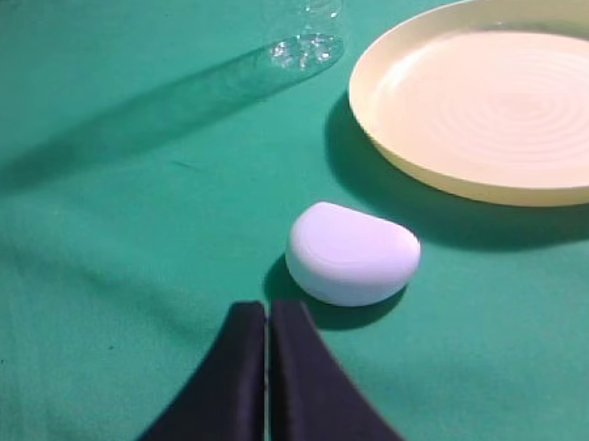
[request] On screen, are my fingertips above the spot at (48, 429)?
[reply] Yes.
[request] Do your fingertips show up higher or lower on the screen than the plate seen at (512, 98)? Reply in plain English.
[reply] The fingertips are lower in the shot.
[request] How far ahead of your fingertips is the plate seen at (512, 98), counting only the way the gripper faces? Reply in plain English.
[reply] 0.255 m in the pointing direction.
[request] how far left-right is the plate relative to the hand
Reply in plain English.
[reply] 0.139 m to the right or so.
